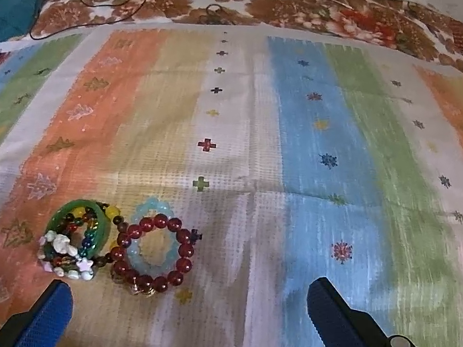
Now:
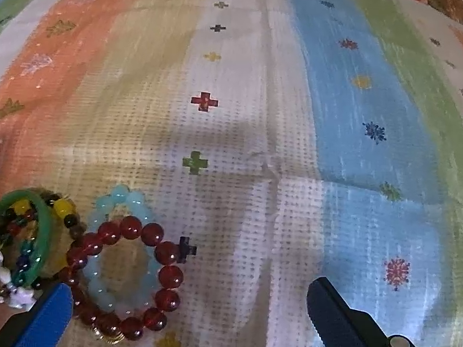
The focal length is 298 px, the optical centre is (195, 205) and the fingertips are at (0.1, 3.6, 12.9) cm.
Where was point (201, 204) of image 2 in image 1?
[205, 208]
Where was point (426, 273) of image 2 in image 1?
[367, 253]
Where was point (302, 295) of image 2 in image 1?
[271, 262]
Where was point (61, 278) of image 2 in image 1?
[108, 257]
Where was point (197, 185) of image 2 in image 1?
[202, 197]
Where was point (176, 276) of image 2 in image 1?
[190, 250]
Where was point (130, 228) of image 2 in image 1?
[160, 220]
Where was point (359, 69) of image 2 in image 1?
[320, 115]
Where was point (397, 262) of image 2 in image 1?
[341, 244]
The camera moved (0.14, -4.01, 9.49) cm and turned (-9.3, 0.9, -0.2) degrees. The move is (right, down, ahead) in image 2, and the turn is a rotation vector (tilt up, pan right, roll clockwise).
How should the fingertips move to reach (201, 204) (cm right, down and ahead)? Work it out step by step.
Same point in image 1: (205, 208)
Lens distortion: small
With the camera's turn undone = (205, 208) rotated by (9.3, -0.9, 0.2) degrees = (200, 159)
Parallax in y = 159 - 204 = -45 px
Pixels from centre = 159 - 205 = -46 px
Depth = (focal length * move down - pixels from centre * move ahead) / parallax = (298 * (-4.01) - (-46) * 9.49) / (-45) = (-1194.98 - (-436.54)) / (-45) = -758.44 / (-45) = 16.9 cm
Right of the camera = (x - centre x) * depth / focal length = (201 - 195) * 16.9 / 298 = 0.3 cm
Down from the camera = (y - centre y) * depth / focal length = (204 - 205) * 16.9 / 298 = -0.1 cm
Offset = (right, down, depth) - fingertips = (0.3, -0.1, 16.9) - (0.1, 3.6, 12.9) = (0.2, -3.7, 4.0) cm
Between the fingers? no
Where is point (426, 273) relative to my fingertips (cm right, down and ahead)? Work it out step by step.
Same point in image 1: (367, 253)
Lens distortion: too large to triangulate
Estimated depth ≈ 14.8 cm
Right of the camera ≈ 15.2 cm
Down from the camera ≈ 4.5 cm
Offset = (right, down, depth) - fingertips = (15.2, 4.5, 14.8) - (0.1, 3.6, 12.9) = (15.1, 0.9, 1.9) cm
Between the fingers? no
